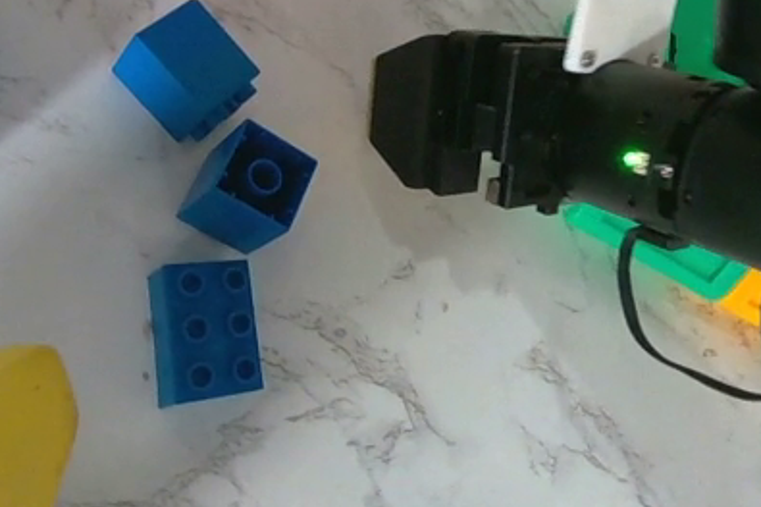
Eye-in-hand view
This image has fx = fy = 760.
- Does the blue brick at (183, 68) stretch wider than 7 centimetres? Answer yes or no.
- No
- I'd like the distance from the camera to the blue brick at (183, 68).
- 27.8 centimetres
